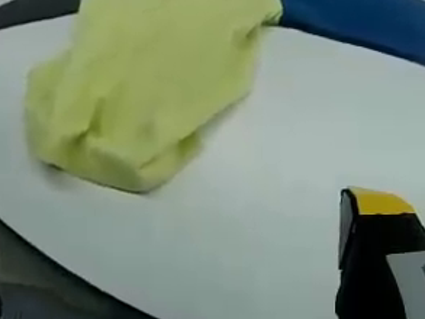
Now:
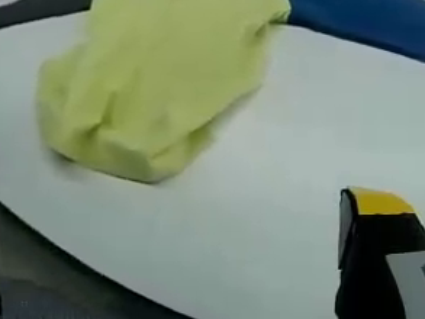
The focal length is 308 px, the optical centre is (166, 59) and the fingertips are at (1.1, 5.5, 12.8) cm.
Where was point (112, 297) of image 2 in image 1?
[104, 309]
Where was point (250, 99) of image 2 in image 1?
[240, 105]
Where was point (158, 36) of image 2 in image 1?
[147, 40]
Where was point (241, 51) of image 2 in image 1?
[232, 54]
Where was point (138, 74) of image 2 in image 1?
[125, 80]
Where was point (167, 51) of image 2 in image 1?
[155, 55]
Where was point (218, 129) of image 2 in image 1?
[207, 137]
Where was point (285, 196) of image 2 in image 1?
[278, 203]
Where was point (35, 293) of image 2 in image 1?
[29, 301]
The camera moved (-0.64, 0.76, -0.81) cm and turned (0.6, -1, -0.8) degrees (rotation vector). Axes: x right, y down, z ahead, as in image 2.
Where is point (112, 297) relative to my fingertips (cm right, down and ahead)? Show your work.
Match in image 1: (104, 309)
Lens distortion: too large to triangulate
Estimated depth ≈ 19.7 cm
Right of the camera ≈ -4.5 cm
Down from the camera ≈ 19.9 cm
From the fingertips = (right, down, depth) − fingertips = (-4.5, 19.9, 19.7) − (1.1, 5.5, 12.8) = (-5.6, 14.4, 6.9) cm
Would the fingertips close on that exact spot? no
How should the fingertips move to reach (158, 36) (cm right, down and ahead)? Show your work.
Match in image 1: (147, 40)
Lens distortion: small
Without the rotation = (147, 40) rotated by (-0.6, 1, 0.8) degrees = (153, 43)
Disparity in y = 43 − 36 = 7 px, too small to triangulate
Estimated depth ≈ 37.0 cm
Right of the camera = (x − centre x) × depth ÷ focal length = (158 − 166) × 37.0 ÷ 308 = -1.0 cm
Down from the camera = (y − centre y) × depth ÷ focal length = (36 − 59) × 37.0 ÷ 308 = -2.8 cm
From the fingertips = (right, down, depth) − fingertips = (-1.0, -2.8, 37.0) − (1.1, 5.5, 12.8) = (-2.1, -8.3, 24.2) cm
Would the fingertips close on that exact spot? no
